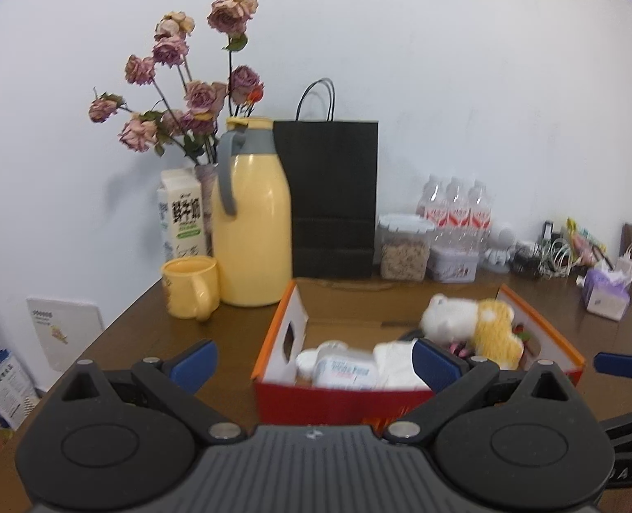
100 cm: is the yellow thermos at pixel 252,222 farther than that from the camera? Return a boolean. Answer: false
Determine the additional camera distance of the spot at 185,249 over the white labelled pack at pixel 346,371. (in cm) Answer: 29.4 cm
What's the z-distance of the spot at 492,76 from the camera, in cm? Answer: 62.3 cm
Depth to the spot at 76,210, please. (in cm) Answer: 71.4 cm
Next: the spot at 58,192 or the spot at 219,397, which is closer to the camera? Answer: the spot at 219,397
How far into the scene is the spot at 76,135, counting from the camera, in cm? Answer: 65.0 cm
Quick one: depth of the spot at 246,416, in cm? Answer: 27.4 cm
